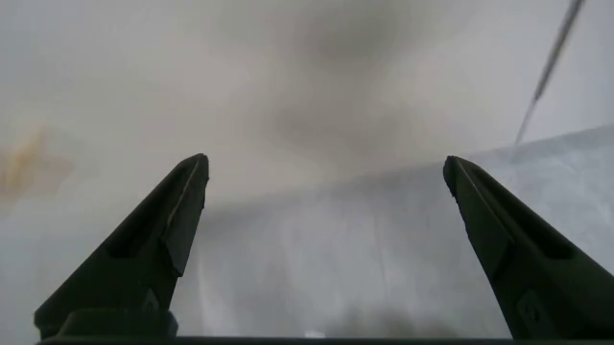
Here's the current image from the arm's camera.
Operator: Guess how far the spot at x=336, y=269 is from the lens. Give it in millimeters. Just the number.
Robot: 768
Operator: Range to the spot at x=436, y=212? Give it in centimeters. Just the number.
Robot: 67.2
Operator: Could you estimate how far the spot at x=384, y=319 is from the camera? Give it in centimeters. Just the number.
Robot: 69.4
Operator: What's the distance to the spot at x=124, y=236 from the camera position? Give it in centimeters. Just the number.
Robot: 9.0
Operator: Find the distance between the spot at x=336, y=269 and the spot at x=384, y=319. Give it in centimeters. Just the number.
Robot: 15.1
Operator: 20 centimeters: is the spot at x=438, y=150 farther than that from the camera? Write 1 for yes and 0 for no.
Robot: 1
